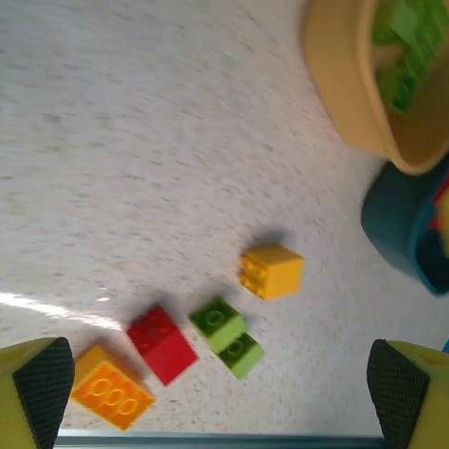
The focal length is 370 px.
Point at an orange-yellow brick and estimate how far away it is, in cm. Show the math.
Location: (272, 268)
Edges: (240, 272), (301, 272)
Apparent size = 301 − 240 = 61 px
Actual size ≈ 5.0 cm
Depth = focal length × actual size / apparent size = 370 × 5.0 / 61 = 30.3 cm
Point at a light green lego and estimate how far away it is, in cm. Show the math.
Location: (243, 354)
Edges: (228, 368), (257, 342)
Apparent size = √((257 − 228)² + (368 − 342)²) = 39 px
Actual size ≈ 3.1 cm
Depth = focal length × actual size / apparent size = 370 × 3.1 / 39 = 29.4 cm
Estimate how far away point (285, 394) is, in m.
0.406
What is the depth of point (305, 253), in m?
0.345
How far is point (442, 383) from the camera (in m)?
0.066
